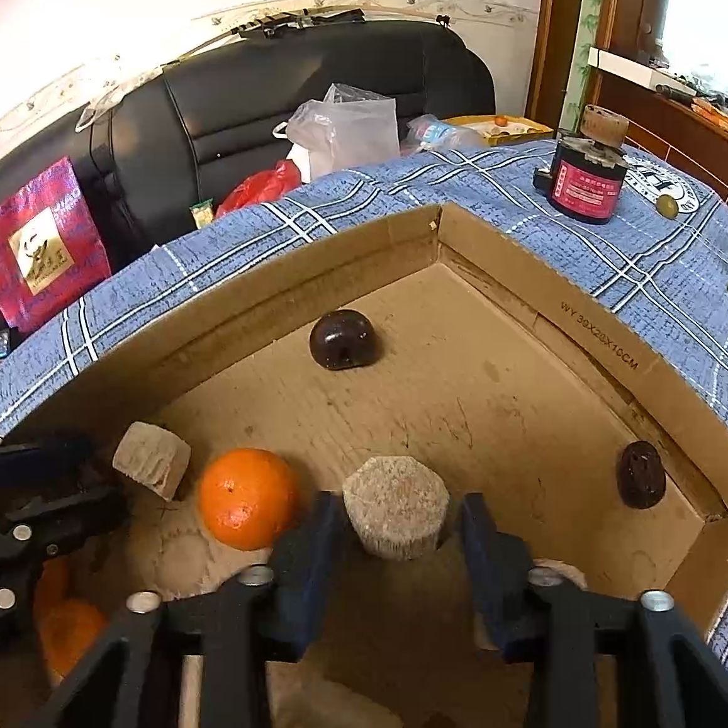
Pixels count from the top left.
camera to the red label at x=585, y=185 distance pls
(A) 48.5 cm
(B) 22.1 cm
(B) 22.1 cm

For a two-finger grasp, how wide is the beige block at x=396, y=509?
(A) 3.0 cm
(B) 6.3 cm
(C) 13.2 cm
(A) 3.0 cm

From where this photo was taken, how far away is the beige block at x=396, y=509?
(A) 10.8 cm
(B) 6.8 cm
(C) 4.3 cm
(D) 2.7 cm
(A) 10.8 cm

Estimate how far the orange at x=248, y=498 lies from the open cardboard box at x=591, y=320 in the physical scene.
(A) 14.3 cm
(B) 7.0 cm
(A) 14.3 cm

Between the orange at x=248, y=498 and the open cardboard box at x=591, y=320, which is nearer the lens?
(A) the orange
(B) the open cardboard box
(A) the orange

